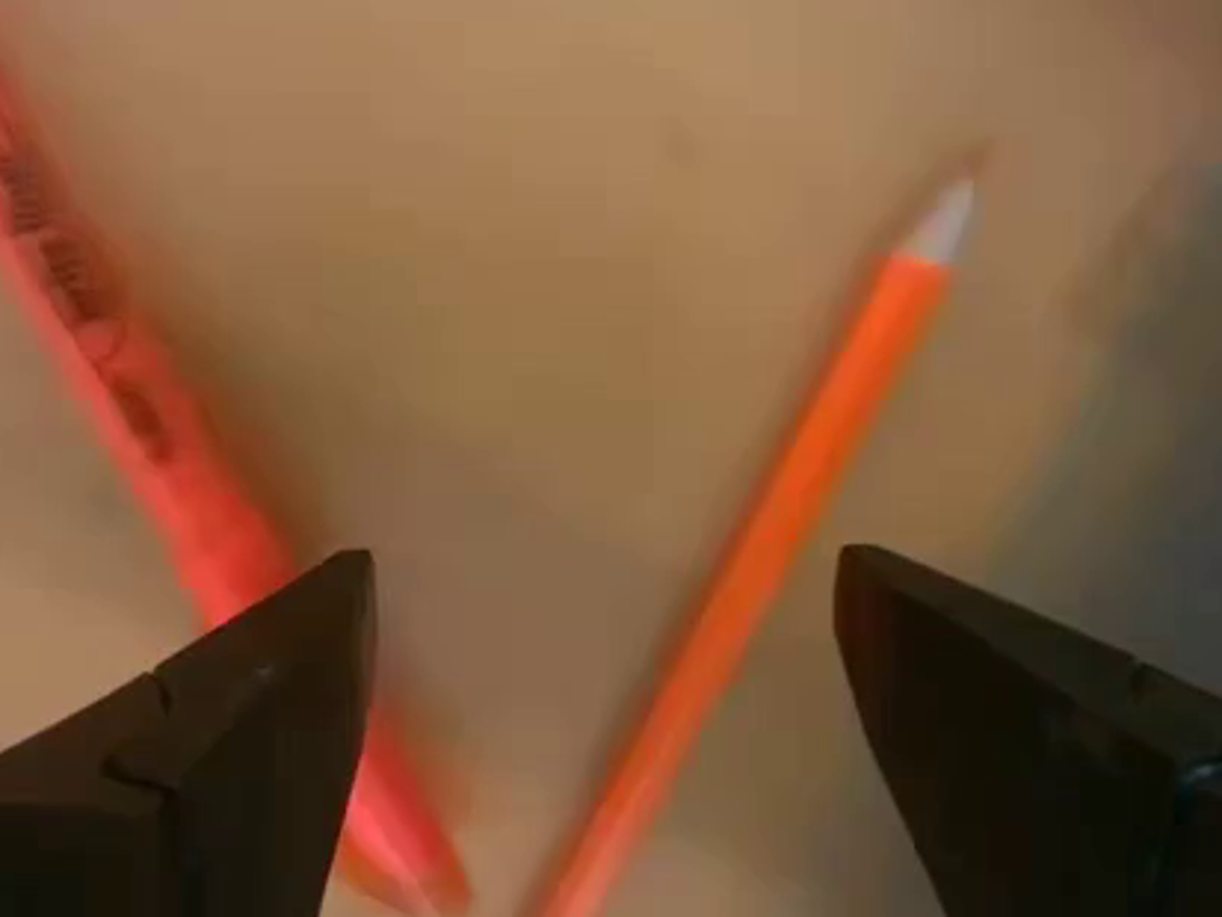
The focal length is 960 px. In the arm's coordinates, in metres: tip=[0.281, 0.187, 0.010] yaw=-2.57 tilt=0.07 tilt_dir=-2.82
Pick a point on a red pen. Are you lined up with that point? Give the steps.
Red pen: pixel (36, 252)
Where the gripper would land: (583, 510)
Gap right in the picture ~ -0.062 m
Gap up in the picture ~ 0.035 m
Picture right, in the arm's axes = (cos(yaw), sin(yaw)) = (cos(-2.57), sin(-2.57)) = (-0.841, -0.541)
Picture up, in the arm's axes = (-sin(yaw), cos(yaw)) = (0.541, -0.841)
Move = gap right * picture right + gap up * picture up = -0.062 * (-0.841, -0.541) + 0.035 * (0.541, -0.841) = (0.071, 0.004) m
New position = tip + move = (0.281, 0.187) + (0.071, 0.004) = (0.352, 0.191) m
Length of the move = sqrt(0.071**2 + 0.004**2) = 0.071 m
Lined up (within 0.02 m)? 0.071 >= 0.02, so no
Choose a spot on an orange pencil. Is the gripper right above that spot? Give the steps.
Orange pencil: pixel (785, 519)
Where the gripper would land: (583, 510)
Gap right in the picture ~ 0.027 m
Gap up in the picture ~ -0.002 m
Picture right, in the arm's axes = (cos(yaw), sin(yaw)) = (cos(-2.57), sin(-2.57)) = (-0.841, -0.541)
Picture up, in the arm's axes = (-sin(yaw), cos(yaw)) = (0.541, -0.841)
Move = gap right * picture right + gap up * picture up = 0.027 * (-0.841, -0.541) + (-0.002) * (0.541, -0.841) = (-0.024, -0.013) m
New position = tip + move = (0.281, 0.187) + (-0.024, -0.013) = (0.257, 0.174) m
Length of the move = sqrt((-0.024)**2 + (-0.013)**2) = 0.027 m
Lined up (within 0.02 m)? 0.027 >= 0.02, so no
